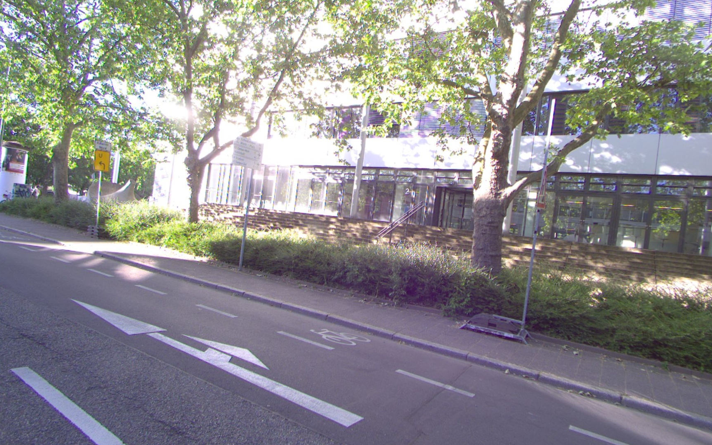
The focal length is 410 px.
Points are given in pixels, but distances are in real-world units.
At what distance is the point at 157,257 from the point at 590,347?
11430 mm

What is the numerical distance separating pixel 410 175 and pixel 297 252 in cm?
1908

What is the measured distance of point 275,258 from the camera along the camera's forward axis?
11033 mm

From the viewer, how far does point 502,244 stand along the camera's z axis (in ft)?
28.6

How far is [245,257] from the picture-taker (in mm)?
11630

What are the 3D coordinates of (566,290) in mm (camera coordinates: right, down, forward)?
(4244, 1311, 8070)

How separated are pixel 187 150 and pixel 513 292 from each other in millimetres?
11230

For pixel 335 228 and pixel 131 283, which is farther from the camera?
pixel 335 228

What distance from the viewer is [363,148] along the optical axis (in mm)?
20588

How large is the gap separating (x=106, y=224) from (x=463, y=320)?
14.0 m

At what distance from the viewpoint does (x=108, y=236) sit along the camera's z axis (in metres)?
15.2

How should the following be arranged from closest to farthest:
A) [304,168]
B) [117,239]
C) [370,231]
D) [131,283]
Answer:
1. [131,283]
2. [117,239]
3. [370,231]
4. [304,168]

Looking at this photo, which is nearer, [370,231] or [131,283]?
[131,283]

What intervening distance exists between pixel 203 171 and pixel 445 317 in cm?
1041

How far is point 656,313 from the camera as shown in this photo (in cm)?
708

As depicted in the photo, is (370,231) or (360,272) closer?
(360,272)

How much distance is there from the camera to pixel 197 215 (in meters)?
14.2

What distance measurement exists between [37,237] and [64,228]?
367cm

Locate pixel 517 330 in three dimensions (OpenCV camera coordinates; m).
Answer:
(2.82, 1.82, 6.99)

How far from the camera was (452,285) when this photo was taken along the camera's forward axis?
8312mm

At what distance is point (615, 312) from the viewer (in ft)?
24.4

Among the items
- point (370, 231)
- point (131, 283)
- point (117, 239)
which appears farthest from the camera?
point (370, 231)

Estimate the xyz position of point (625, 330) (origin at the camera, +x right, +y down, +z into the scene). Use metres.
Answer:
(4.62, 1.79, 6.83)
